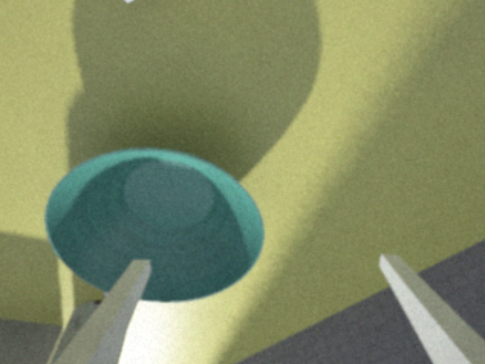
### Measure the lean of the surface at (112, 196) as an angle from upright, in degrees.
43 deg.

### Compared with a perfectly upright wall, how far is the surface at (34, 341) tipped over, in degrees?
0 deg.

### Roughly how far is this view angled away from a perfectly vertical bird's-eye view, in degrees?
36 deg.

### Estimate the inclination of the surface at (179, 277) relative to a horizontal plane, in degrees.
55 deg.

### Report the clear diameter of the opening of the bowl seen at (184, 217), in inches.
6.3 inches.

